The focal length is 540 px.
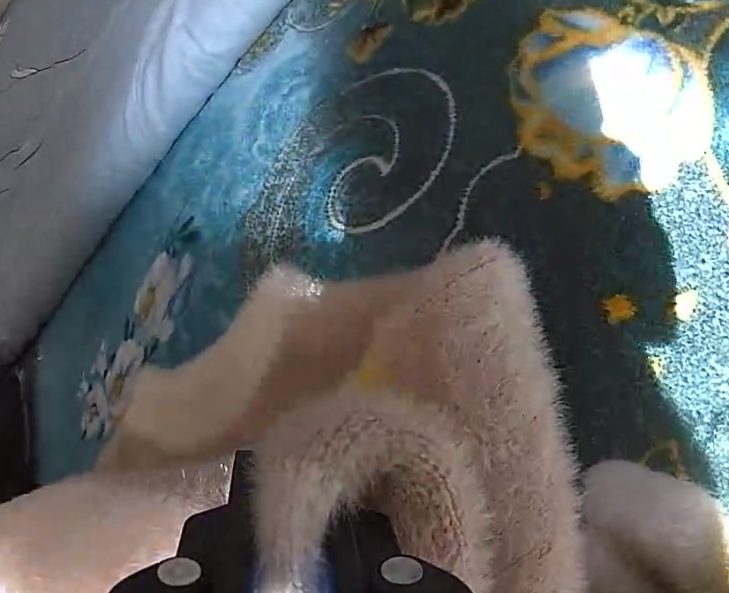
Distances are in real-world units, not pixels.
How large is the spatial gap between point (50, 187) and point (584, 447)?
0.620m

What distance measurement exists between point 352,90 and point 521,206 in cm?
12.8

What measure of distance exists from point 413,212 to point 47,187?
54.9 centimetres

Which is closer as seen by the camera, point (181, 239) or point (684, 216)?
point (684, 216)

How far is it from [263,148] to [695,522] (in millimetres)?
286

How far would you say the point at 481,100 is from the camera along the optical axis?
0.198 metres

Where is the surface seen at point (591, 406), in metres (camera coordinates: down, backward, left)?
(0.029, -0.138, -0.063)

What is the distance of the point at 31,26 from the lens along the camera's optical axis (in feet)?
3.046

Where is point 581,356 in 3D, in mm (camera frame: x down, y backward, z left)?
(16, -144, -62)

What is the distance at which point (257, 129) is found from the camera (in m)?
0.324

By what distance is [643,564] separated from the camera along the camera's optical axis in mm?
112

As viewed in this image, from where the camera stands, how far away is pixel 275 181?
11.50 inches

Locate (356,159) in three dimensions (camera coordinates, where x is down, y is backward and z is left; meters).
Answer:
(-0.063, -0.244, 0.003)

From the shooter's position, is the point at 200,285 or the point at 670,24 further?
the point at 200,285

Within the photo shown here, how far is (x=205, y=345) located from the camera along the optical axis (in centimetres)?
30.2

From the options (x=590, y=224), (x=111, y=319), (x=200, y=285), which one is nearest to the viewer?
(x=590, y=224)

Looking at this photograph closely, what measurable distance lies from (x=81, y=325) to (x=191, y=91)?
287mm

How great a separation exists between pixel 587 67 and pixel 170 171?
34.7cm

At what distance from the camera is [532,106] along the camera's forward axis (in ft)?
0.589

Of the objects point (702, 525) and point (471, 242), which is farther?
point (471, 242)

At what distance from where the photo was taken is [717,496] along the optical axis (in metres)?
0.104

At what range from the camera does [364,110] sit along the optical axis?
0.817 ft

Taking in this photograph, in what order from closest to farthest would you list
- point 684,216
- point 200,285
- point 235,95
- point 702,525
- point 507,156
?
point 702,525
point 684,216
point 507,156
point 200,285
point 235,95
